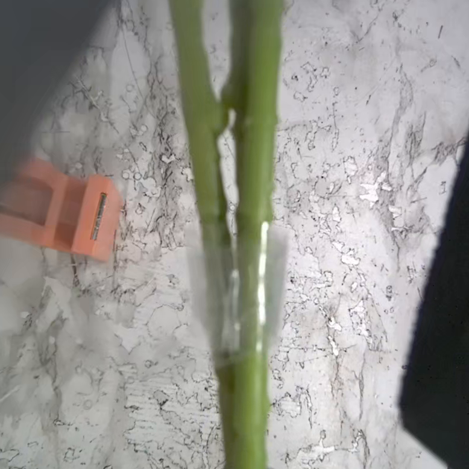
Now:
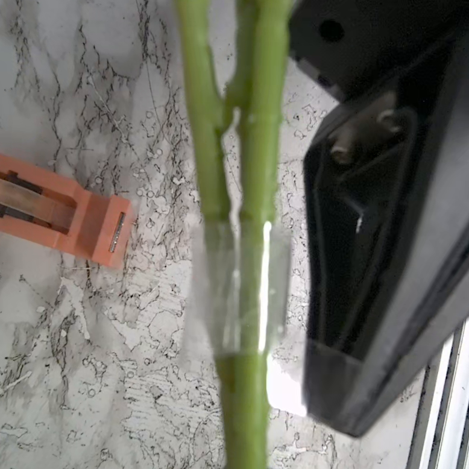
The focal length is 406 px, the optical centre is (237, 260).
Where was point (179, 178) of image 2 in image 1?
[169, 156]
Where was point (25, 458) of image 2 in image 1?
out of view
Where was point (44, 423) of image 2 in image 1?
[37, 442]
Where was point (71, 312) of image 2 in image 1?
[59, 315]
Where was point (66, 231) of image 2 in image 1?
[42, 221]
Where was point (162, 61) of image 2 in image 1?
[140, 27]
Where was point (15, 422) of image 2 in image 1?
[4, 444]
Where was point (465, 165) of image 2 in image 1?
moved
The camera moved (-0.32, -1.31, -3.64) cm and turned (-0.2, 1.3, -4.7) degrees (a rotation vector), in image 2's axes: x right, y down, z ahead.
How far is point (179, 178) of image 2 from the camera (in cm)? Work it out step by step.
Match in image 1: (169, 156)
Lens distortion: small, but non-square pixels can throw off triangulation
Depth ≈ 32.5 cm
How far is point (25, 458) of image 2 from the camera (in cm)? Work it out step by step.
Match in image 1: out of view, so can't triangulate
Depth ≈ 29.4 cm
